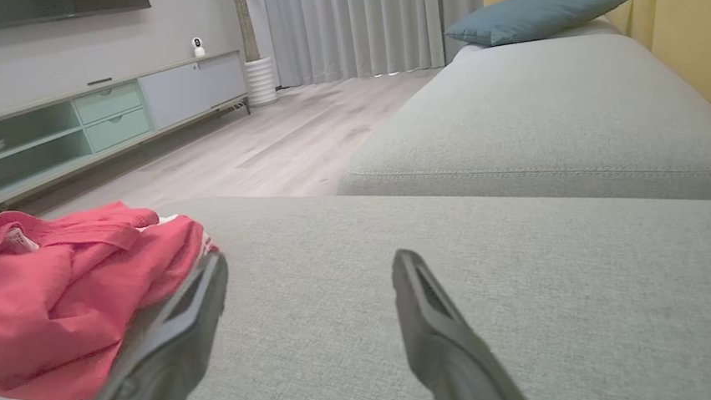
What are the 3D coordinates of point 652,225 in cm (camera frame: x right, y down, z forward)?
(21.7, 2.0, 32.7)

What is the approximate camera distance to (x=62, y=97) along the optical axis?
189.4 centimetres

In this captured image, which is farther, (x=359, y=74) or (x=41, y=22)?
(x=359, y=74)

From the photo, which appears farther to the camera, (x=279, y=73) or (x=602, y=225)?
(x=279, y=73)

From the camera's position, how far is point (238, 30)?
3.60 m

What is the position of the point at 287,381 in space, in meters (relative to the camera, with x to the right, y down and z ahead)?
(-0.039, 0.104, 0.227)

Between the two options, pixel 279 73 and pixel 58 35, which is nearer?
pixel 58 35

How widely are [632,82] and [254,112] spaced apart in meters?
2.90

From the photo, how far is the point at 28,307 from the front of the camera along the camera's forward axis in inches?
8.38

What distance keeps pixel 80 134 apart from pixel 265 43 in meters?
2.35

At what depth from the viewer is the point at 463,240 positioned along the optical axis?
341 millimetres

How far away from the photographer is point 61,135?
1923mm

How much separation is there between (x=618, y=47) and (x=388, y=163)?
2.750 feet

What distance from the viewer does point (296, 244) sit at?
375 millimetres

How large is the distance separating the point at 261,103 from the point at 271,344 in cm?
347.1

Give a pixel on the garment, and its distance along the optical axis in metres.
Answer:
(61,307), 0.250 metres

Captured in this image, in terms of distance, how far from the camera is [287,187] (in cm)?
161.4

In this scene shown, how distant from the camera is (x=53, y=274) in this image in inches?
9.66
